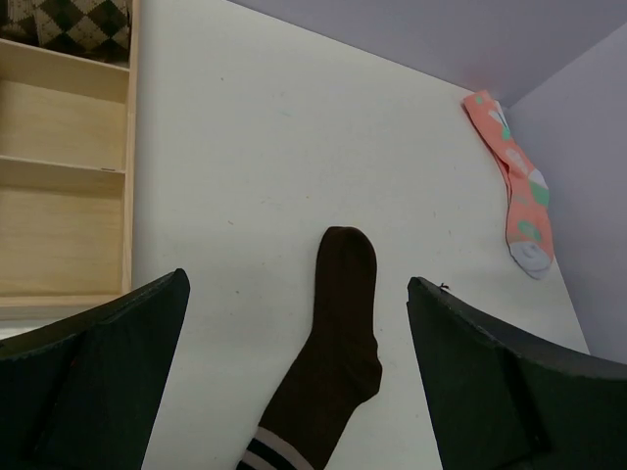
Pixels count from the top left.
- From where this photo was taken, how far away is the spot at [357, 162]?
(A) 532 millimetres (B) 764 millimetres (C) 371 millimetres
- A
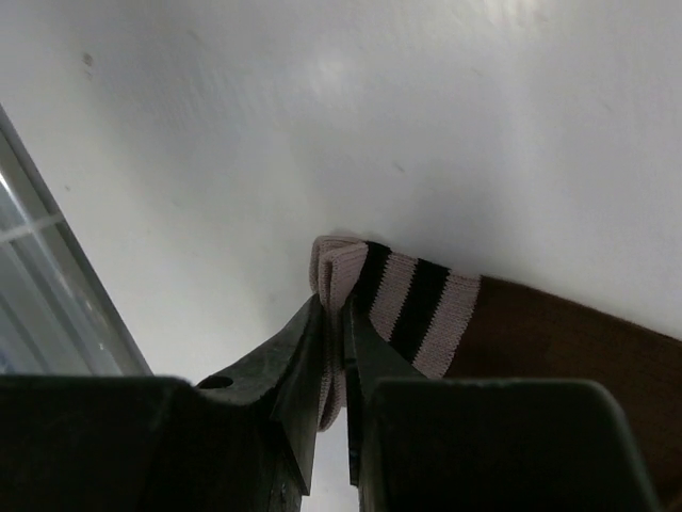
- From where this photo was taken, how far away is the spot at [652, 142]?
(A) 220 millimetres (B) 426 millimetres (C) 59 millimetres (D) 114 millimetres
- D
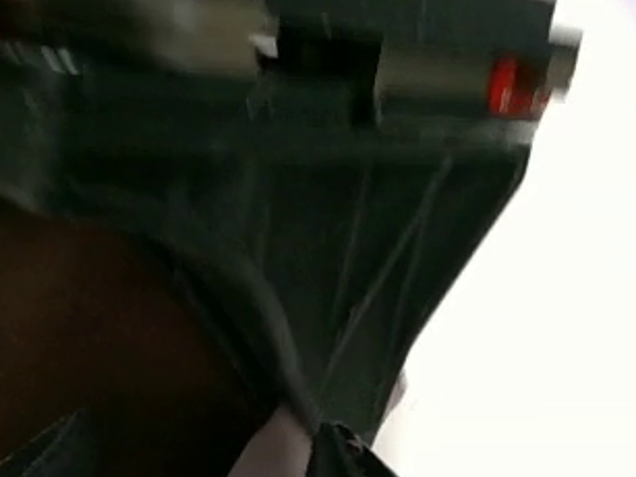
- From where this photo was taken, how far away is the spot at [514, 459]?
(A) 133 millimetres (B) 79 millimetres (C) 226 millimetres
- C
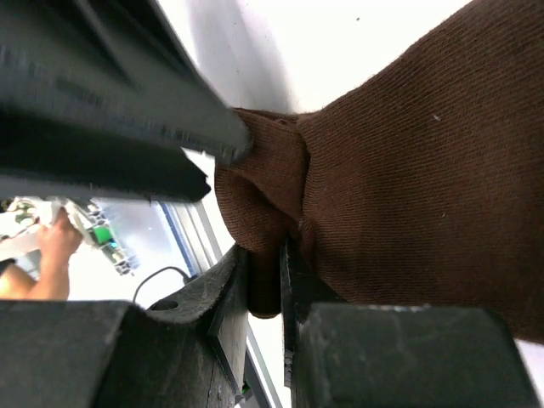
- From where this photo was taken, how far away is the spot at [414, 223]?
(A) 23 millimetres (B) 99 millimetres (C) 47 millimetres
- B
